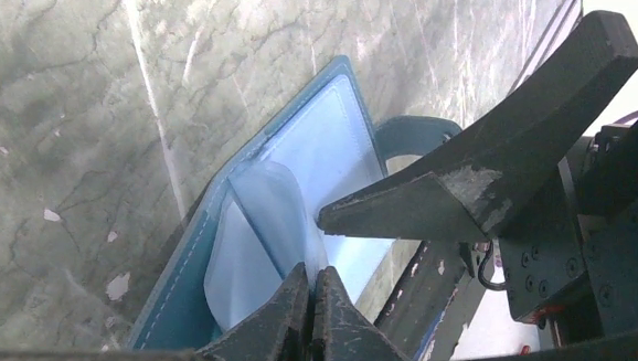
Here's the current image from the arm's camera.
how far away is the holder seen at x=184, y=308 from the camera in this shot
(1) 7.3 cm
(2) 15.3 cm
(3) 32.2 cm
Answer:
2
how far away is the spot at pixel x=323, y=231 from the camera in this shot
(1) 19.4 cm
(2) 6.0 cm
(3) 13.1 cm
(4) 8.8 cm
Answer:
1
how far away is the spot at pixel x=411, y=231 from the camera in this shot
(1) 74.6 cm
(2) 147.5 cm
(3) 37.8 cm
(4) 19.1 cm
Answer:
4
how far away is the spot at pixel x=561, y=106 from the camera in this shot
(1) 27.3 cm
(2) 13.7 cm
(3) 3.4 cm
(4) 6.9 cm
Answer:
2
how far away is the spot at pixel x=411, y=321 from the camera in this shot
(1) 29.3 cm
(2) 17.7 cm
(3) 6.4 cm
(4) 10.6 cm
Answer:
1
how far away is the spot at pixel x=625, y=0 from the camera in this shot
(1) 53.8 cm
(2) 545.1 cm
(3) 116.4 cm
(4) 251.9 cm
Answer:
1
